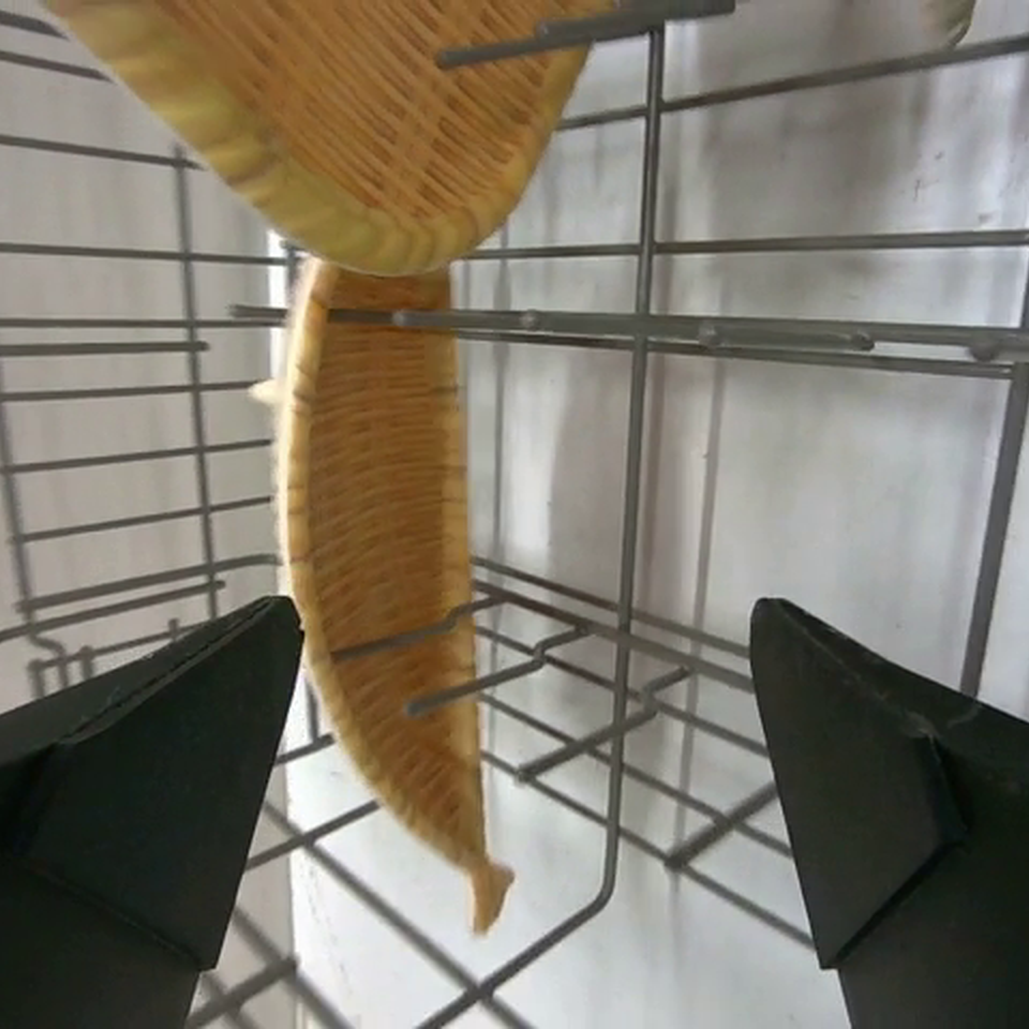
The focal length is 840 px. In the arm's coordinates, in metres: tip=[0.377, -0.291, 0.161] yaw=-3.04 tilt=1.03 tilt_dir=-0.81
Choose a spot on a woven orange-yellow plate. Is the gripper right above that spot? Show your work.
Woven orange-yellow plate: pixel (382, 159)
Going straight down, the gripper lands at: (886, 531)
Error right in the image ≈ -0.053 m
Error up in the image ≈ 0.090 m
Image right, in the arm's axes = (cos(yaw), sin(yaw)) = (cos(-3.04), sin(-3.04)) = (-0.995, -0.101)
Image up, in the arm's axes = (-sin(yaw), cos(yaw)) = (0.101, -0.995)
Move = error right * image right + error up * image up = -0.053 * (-0.995, -0.101) + 0.090 * (0.101, -0.995) = (0.062, -0.084) m
New position = tip + move = (0.377, -0.291) + (0.062, -0.084) = (0.439, -0.375) m
Length of the move = sqrt(0.062^2 + (-0.084)^2) = 0.104 m
Lined up (within 0.02 m)? 0.104 >= 0.02, so no
